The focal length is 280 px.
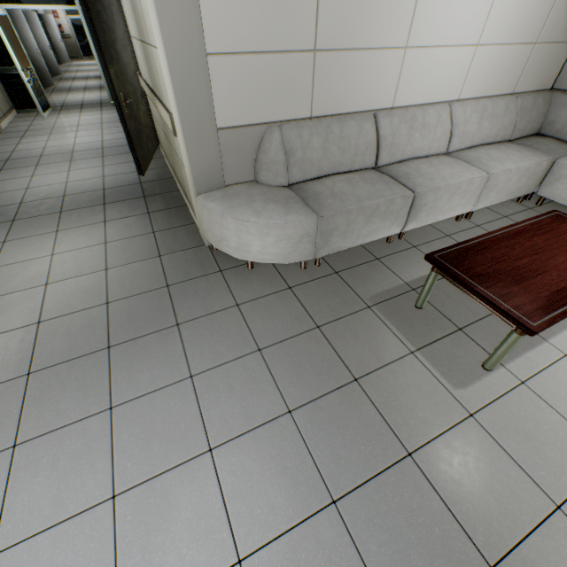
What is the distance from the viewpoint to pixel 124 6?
385 centimetres

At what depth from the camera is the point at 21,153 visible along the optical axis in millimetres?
5191

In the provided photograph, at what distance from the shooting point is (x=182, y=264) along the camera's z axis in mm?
2830

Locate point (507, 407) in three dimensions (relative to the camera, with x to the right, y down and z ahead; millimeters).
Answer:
(1410, 779, 1787)

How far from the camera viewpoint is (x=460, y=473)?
1522 millimetres

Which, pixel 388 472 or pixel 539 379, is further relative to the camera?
pixel 539 379

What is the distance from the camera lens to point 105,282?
263 centimetres

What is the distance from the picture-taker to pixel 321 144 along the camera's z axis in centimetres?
270

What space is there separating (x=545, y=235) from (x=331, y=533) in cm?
262

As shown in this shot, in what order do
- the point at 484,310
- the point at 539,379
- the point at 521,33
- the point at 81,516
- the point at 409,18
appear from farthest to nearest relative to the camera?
the point at 521,33 > the point at 409,18 > the point at 484,310 > the point at 539,379 > the point at 81,516

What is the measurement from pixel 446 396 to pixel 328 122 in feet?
8.20

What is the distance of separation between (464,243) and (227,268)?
205cm

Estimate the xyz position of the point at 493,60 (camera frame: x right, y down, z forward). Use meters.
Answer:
(2.40, -2.55, 3.24)

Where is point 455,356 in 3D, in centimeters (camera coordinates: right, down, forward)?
(125, 53, 206)

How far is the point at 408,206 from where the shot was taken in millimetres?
2789

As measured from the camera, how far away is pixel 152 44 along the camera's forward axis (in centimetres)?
252

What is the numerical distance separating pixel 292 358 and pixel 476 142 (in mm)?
3589

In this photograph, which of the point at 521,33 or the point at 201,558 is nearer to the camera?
the point at 201,558

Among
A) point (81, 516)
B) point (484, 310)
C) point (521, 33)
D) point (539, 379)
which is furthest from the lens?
point (521, 33)

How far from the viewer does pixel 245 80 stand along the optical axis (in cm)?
230

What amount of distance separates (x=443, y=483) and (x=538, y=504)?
449mm

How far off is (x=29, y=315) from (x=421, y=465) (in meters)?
3.04

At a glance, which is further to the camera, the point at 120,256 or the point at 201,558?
the point at 120,256
